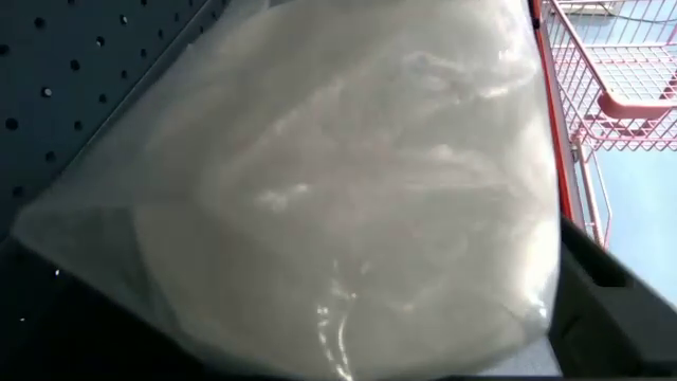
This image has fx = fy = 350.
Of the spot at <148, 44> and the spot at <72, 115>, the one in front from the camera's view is the spot at <72, 115>.
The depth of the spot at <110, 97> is 25 cm.
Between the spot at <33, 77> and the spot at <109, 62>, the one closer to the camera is the spot at <33, 77>.
